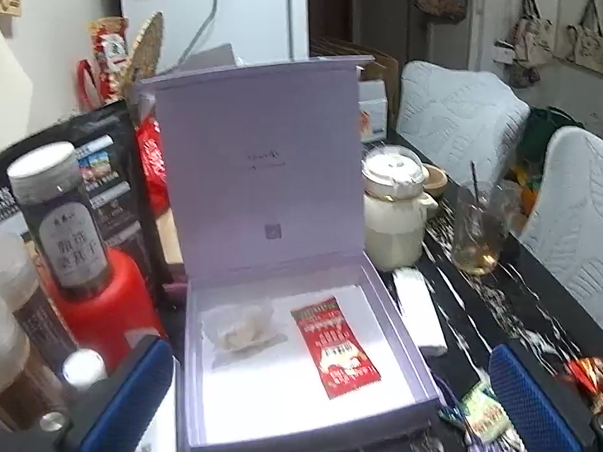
Range to the lilac box at 411,357?
Answer:
35.7cm
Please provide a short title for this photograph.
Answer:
Open Gift Box on a Cluttered Table
What's the grasp width for the red sachet at 334,352?
Answer:
5.4cm
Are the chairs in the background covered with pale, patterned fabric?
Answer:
Yes, they are.
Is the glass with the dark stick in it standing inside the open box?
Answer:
No, the glass is standing on the table to the right of the box.
